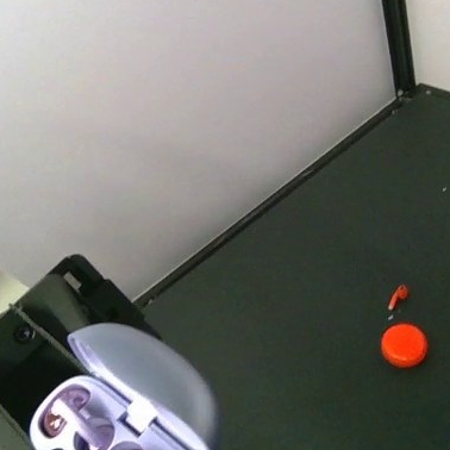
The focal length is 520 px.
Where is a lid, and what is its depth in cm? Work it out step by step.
Position in the image: (124, 356)
Edges: (89, 326), (218, 432)
Apparent span = √((218 - 89)² + (432 - 326)²) = 167 px
Real span ≈ 5.1 cm
Distance from the camera = focal length · real span / apparent span = 520 · 5.1 / 167 = 15.9 cm
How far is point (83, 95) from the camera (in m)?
0.66
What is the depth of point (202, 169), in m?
0.82
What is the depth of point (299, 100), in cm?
87.9
